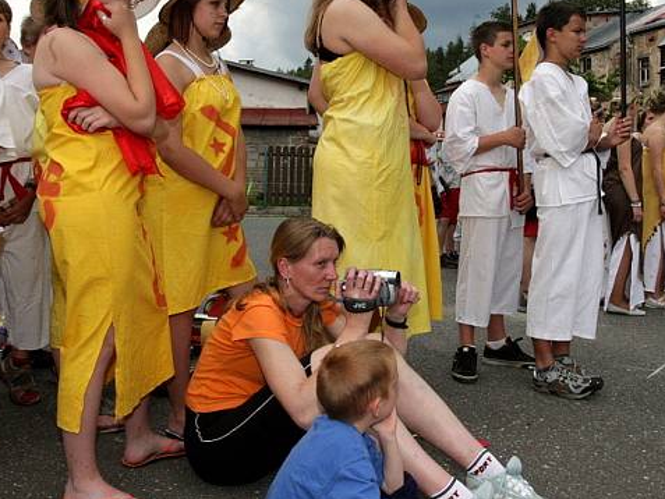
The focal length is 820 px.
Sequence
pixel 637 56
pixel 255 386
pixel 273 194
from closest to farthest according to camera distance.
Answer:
pixel 255 386 < pixel 273 194 < pixel 637 56

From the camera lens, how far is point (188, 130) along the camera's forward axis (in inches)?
135

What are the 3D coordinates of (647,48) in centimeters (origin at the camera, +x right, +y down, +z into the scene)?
(1756, -1131, 4671)

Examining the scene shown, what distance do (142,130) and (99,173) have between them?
213mm

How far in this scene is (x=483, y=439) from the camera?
3731 mm

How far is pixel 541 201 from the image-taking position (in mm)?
4510

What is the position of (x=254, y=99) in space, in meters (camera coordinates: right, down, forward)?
(-3.20, -6.15, 33.23)

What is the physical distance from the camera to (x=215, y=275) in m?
3.62

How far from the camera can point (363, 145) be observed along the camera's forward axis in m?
3.34

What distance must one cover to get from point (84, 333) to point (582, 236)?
2.72 metres

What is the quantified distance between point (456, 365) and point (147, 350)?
85.8 inches

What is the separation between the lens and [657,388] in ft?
15.6

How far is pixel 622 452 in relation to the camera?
3.66 m

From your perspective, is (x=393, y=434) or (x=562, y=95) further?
(x=562, y=95)

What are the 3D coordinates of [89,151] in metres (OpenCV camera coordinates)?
(-0.84, -0.34, 2.79)

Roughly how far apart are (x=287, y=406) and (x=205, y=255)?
0.99 metres

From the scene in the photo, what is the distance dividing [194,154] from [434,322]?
351 cm

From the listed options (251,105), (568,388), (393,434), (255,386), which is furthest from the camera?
(251,105)

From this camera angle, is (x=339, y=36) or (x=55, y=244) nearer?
(x=55, y=244)

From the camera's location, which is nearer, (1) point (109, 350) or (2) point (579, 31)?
(1) point (109, 350)

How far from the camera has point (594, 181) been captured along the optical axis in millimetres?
4456

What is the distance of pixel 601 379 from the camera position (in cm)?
449

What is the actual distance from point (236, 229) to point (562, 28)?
209 centimetres
